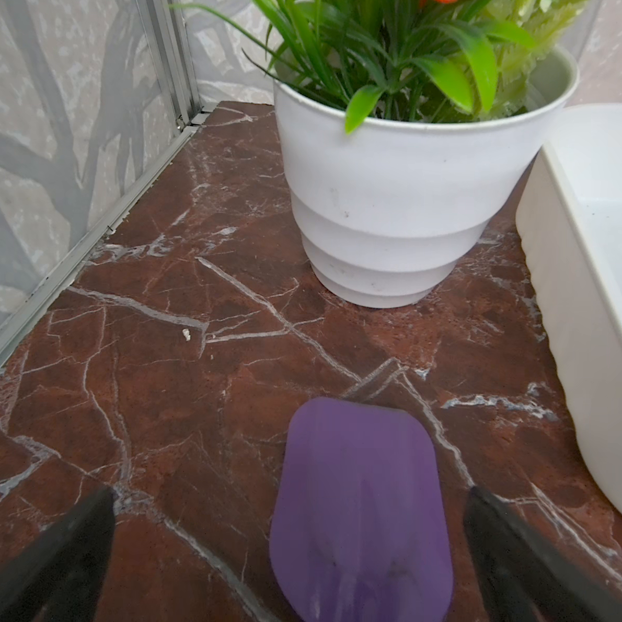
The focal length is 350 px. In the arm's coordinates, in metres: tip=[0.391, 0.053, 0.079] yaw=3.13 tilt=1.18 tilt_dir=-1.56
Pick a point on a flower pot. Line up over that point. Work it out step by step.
Flower pot: at (400, 191)
Where the gripper would land: (291, 546)
Offset right in the image ~ 0.047 m
Offset up in the image ~ 0.100 m
Image right, in the arm's axes = (cos(yaw), sin(yaw)) = (cos(3.13), sin(3.13)) = (-1.000, 0.012)
Image up, in the arm's axes = (-sin(yaw), cos(yaw)) = (-0.012, -1.000)
Move = offset right * image right + offset up * image up = 0.047 * (-1.000, 0.012) + 0.100 * (-0.012, -1.000) = (-0.048, -0.099) m
Target = tip + move = (0.391, 0.053) + (-0.048, -0.099) = (0.343, -0.046) m
Distance to move = sqrt((-0.048)**2 + (-0.099)**2) = 0.110 m
Already lined up (within 0.02 m)? 0.110 >= 0.02, so no
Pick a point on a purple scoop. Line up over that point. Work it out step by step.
Purple scoop: at (358, 537)
Where the gripper would land: (291, 546)
Offset right in the image ~ 0.025 m
Offset up in the image ~ 0.001 m
Image right, in the arm's axes = (cos(yaw), sin(yaw)) = (cos(3.13), sin(3.13)) = (-1.000, 0.012)
Image up, in the arm's axes = (-sin(yaw), cos(yaw)) = (-0.012, -1.000)
Move = offset right * image right + offset up * image up = 0.025 * (-1.000, 0.012) + 0.001 * (-0.012, -1.000) = (-0.025, -0.001) m
Target = tip + move = (0.391, 0.053) + (-0.025, -0.001) = (0.366, 0.052) m
Distance to move = sqrt((-0.025)**2 + (-0.001)**2) = 0.025 m
Already lined up (within 0.02 m)? 0.025 >= 0.02, so no
